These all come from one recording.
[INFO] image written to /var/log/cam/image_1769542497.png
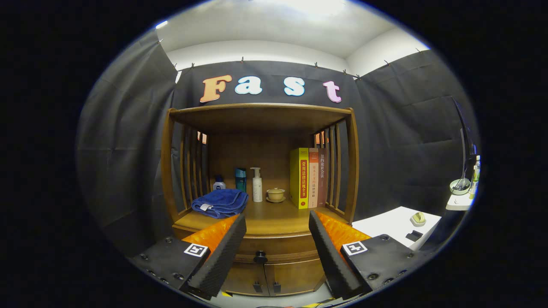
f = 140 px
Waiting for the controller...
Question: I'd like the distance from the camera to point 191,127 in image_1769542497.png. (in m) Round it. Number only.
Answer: 0.47

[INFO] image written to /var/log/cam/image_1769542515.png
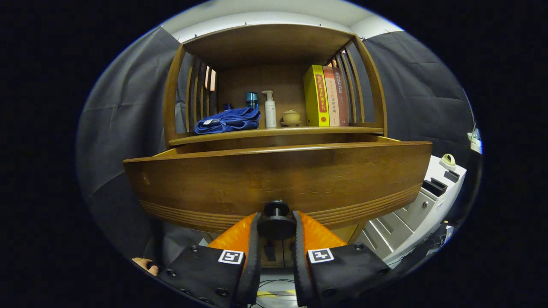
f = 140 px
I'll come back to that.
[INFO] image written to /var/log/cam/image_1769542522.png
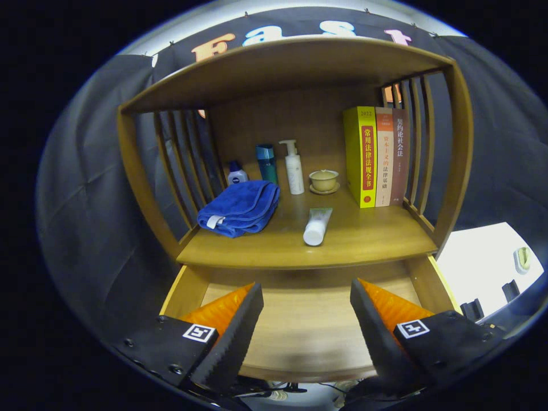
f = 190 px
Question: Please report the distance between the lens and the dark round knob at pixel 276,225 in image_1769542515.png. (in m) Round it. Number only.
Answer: 0.11

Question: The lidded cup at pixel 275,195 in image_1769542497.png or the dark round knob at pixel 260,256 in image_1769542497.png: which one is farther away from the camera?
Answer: lidded cup

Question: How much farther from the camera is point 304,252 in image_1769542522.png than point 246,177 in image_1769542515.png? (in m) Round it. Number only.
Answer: 0.18

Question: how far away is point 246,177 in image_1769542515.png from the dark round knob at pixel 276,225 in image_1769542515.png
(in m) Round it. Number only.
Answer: 0.06

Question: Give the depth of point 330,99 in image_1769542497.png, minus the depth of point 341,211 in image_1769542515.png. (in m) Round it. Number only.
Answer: 0.82

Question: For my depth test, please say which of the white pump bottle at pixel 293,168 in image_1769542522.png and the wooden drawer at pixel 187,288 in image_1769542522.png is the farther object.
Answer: white pump bottle

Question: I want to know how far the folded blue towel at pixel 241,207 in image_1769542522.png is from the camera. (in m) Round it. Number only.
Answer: 0.43

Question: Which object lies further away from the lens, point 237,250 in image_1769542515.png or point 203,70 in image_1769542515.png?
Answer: point 203,70 in image_1769542515.png

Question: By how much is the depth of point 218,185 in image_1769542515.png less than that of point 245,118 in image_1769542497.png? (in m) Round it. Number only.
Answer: 0.30

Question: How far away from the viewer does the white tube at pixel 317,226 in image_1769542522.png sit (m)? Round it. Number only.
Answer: 0.33

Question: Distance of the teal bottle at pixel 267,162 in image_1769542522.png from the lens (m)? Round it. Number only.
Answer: 0.53

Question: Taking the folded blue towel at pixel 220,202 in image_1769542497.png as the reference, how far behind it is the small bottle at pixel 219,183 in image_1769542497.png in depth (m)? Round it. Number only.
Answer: 0.18

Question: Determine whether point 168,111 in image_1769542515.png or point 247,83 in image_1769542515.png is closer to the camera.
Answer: point 168,111 in image_1769542515.png

